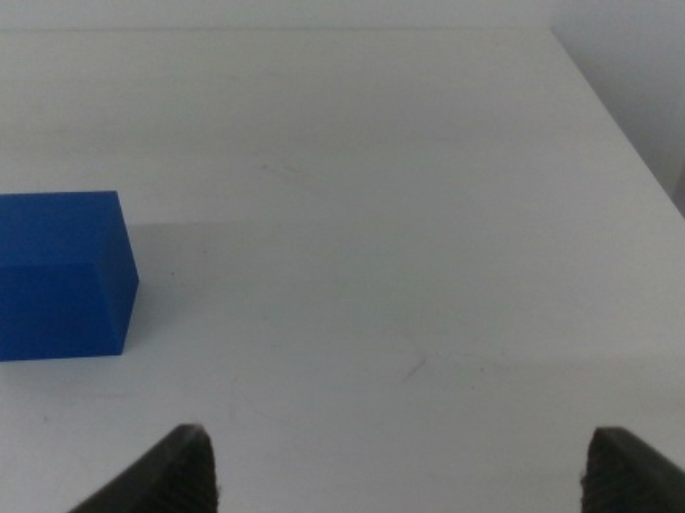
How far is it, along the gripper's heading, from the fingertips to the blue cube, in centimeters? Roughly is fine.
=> 16 cm
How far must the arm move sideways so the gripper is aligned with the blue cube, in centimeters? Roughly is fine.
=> 13 cm left
